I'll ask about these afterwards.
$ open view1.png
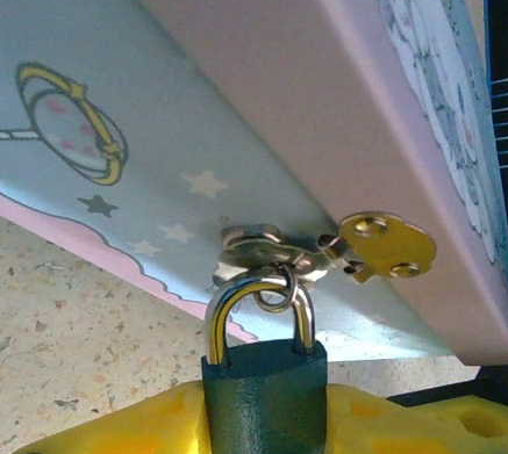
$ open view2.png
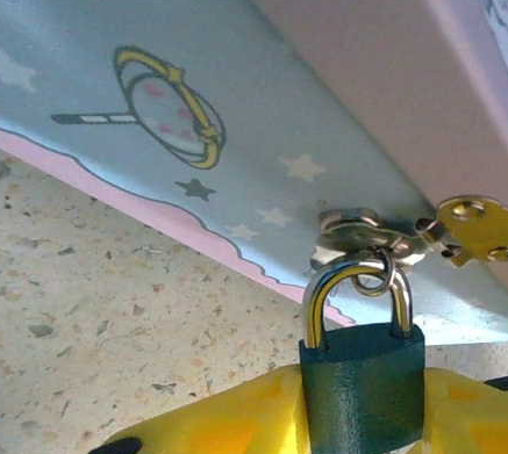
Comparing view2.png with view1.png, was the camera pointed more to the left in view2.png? yes
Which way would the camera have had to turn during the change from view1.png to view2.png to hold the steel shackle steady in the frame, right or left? right
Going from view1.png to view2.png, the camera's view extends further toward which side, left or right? left
